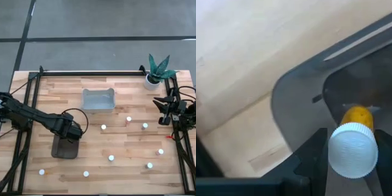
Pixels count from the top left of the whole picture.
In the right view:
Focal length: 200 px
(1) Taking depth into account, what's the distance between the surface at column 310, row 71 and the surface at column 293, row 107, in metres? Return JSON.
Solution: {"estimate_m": 0.047}
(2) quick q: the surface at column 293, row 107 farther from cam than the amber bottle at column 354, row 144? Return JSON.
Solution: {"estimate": true}
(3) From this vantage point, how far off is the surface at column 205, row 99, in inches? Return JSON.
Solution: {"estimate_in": 10.5}
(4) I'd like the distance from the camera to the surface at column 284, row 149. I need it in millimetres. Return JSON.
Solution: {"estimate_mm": 237}
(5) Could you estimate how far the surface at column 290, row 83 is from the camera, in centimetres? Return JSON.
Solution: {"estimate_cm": 21.7}
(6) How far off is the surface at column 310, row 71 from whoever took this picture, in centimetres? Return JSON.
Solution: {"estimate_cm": 20.6}
